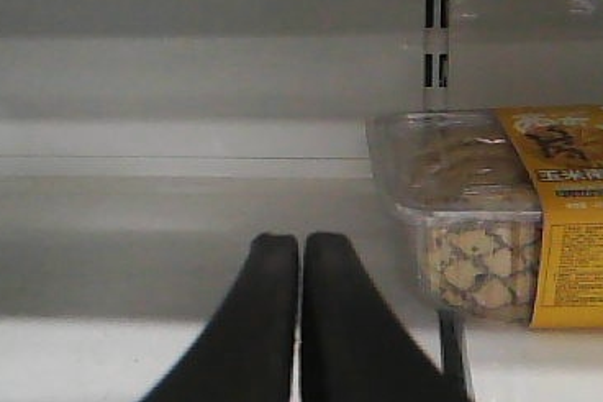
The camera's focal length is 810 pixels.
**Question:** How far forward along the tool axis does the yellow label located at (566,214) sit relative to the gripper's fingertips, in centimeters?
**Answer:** 27.2

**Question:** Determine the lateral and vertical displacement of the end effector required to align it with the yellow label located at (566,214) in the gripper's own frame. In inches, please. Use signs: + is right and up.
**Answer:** [5.5, -5.7]

